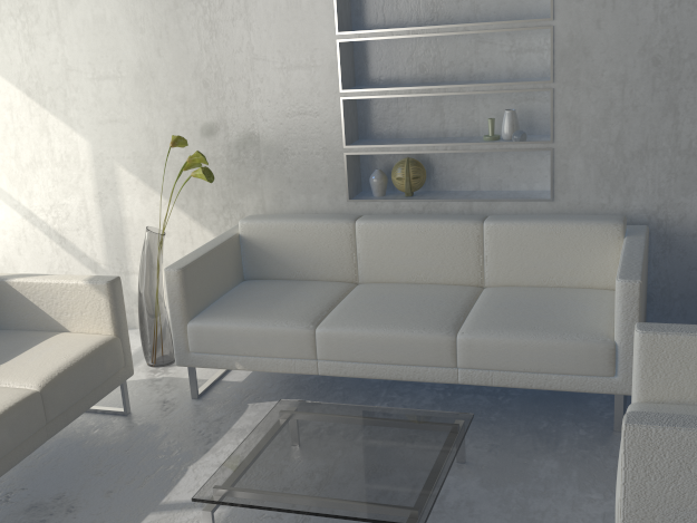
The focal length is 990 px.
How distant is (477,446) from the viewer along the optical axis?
365 centimetres

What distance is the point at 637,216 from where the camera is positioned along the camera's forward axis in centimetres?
428

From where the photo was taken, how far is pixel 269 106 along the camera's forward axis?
15.2 ft

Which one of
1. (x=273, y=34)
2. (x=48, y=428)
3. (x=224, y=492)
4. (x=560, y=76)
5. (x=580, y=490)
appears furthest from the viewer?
(x=273, y=34)

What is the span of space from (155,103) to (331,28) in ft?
3.18

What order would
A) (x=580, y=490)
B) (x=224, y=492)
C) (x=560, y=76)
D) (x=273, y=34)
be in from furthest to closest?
(x=273, y=34), (x=560, y=76), (x=580, y=490), (x=224, y=492)

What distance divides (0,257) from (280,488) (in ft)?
9.72

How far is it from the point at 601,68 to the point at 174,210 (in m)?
2.12

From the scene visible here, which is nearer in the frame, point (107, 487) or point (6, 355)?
point (107, 487)

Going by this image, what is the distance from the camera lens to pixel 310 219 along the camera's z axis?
4485mm

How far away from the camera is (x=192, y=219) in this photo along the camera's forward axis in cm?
491

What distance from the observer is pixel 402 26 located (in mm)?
4562

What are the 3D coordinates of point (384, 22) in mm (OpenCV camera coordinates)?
(159, -1085, 4582)

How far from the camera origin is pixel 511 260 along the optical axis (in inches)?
167

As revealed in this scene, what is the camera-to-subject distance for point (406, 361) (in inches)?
151

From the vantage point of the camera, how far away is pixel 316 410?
3.57 m

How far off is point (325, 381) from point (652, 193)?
5.23 ft

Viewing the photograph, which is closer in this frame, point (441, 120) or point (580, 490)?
point (580, 490)

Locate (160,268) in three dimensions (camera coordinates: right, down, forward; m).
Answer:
(-0.87, 0.03, 4.53)

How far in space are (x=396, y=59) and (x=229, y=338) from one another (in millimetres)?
1534

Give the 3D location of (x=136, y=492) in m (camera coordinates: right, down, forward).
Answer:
(-0.75, 0.82, 3.44)

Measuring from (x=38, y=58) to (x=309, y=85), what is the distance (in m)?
1.44
